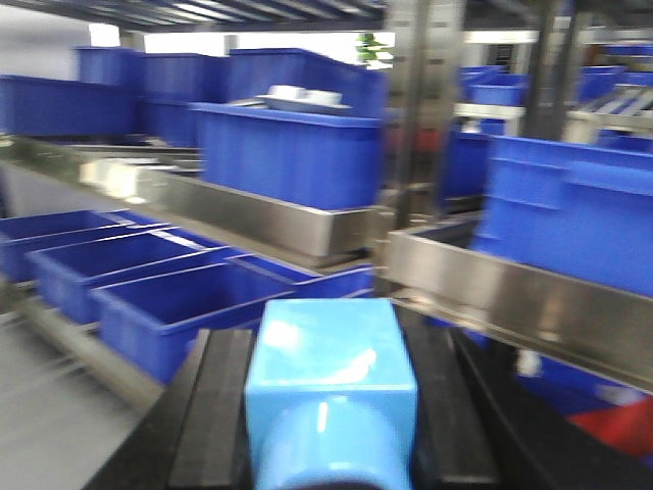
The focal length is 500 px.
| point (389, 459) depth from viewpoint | 81 mm |
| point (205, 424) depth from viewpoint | 85 mm |
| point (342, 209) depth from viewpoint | 863 mm |
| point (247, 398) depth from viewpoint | 91 mm |
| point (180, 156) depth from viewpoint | 1434 mm |
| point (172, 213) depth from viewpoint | 1049 mm |
